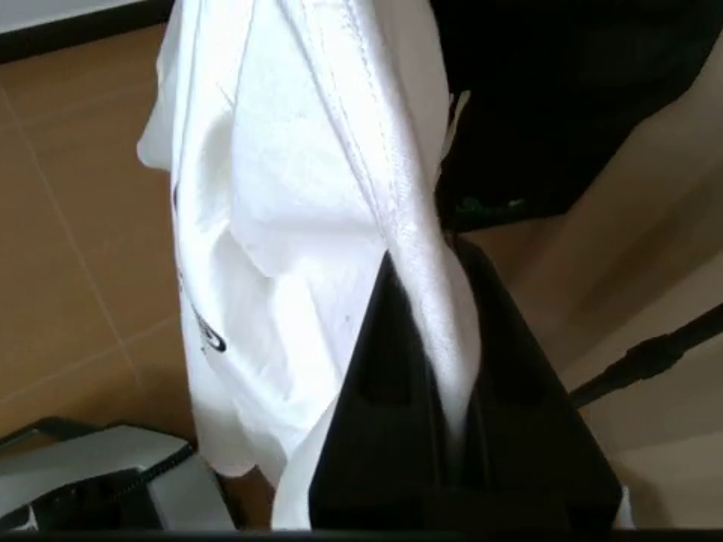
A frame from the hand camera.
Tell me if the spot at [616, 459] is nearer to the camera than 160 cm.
Yes.
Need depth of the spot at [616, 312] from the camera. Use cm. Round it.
It's about 87 cm away.
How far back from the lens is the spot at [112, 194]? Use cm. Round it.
It's roughly 130 cm from the lens.
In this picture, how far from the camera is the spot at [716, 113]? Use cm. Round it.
Approximately 57 cm.
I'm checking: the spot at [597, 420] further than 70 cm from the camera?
Yes.
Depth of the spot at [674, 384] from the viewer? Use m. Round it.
It's about 0.81 m away.
